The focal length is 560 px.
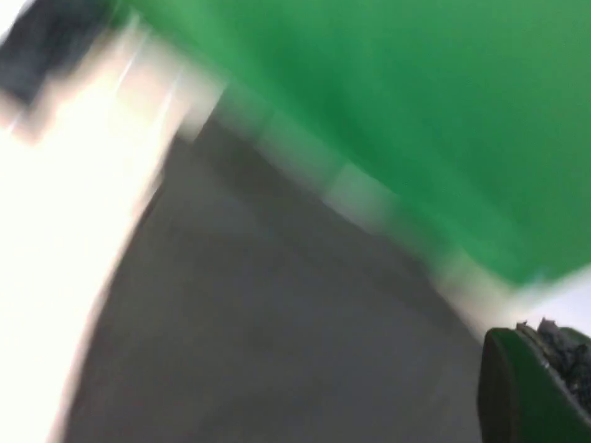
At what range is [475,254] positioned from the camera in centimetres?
79.6

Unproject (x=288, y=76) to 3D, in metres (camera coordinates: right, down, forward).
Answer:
(-0.008, -0.166, 0.648)

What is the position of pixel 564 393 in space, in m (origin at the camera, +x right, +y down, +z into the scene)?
(0.043, 0.028, 0.089)

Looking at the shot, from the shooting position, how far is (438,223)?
30.14 inches

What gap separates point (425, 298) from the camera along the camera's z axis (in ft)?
2.065

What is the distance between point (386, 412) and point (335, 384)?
5.5 cm

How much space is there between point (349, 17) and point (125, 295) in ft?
1.220

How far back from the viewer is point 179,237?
0.450 meters

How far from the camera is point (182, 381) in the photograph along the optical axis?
37.7 centimetres

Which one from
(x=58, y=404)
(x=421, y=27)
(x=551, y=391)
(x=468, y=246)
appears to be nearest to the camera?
(x=551, y=391)

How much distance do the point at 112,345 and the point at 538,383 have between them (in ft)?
1.044

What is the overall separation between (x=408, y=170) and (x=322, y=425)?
0.389m

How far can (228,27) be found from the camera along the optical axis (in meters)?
0.616

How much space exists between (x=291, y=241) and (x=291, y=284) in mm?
64

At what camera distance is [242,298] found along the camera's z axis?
453 millimetres

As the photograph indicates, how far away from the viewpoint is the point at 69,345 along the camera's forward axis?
13.81 inches

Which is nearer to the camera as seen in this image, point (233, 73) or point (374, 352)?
point (374, 352)

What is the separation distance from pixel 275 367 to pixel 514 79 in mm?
401

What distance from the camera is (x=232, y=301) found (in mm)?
445

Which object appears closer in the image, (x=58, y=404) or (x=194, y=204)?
(x=58, y=404)

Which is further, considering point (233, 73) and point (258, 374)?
point (233, 73)

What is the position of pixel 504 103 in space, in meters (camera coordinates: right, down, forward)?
(0.233, -0.132, 0.625)

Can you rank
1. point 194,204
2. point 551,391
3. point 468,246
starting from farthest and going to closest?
point 468,246 > point 194,204 > point 551,391
